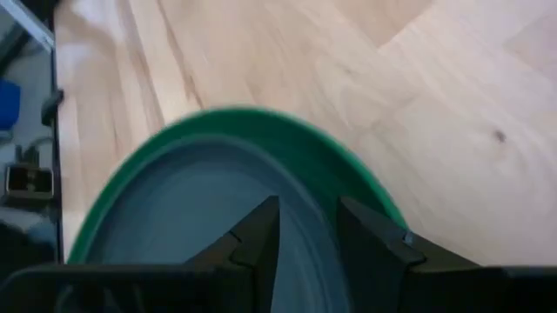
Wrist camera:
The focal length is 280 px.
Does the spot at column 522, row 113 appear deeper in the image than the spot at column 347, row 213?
yes
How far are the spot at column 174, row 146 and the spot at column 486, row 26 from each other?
About 203 millimetres apart.
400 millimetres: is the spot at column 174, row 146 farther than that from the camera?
no
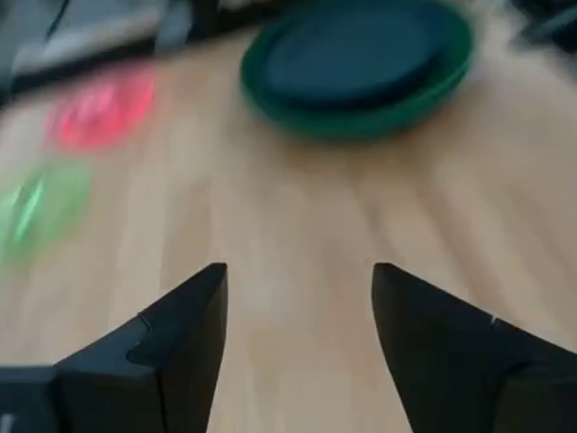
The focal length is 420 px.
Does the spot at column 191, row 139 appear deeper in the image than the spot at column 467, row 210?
yes
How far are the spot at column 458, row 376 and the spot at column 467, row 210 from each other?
About 304 millimetres apart.
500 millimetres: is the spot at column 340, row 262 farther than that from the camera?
no
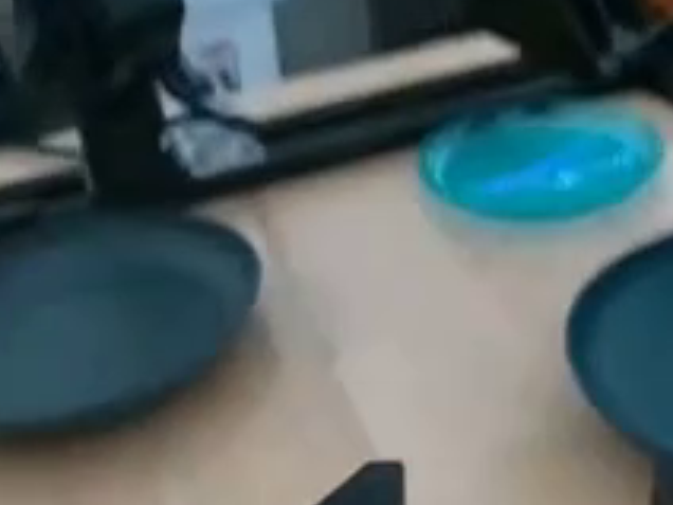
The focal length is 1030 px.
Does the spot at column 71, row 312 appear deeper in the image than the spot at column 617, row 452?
yes
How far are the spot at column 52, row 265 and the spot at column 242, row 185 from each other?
About 141 millimetres apart.
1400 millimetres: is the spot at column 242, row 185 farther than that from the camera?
no
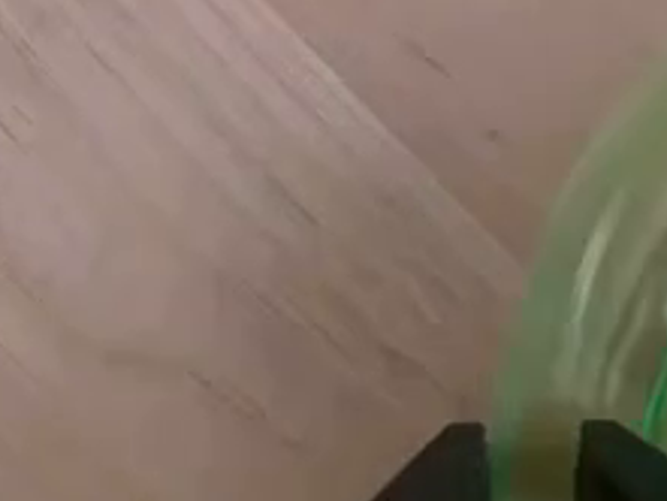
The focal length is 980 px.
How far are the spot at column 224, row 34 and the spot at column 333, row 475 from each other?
About 47 millimetres apart.
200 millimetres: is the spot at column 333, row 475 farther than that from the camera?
no
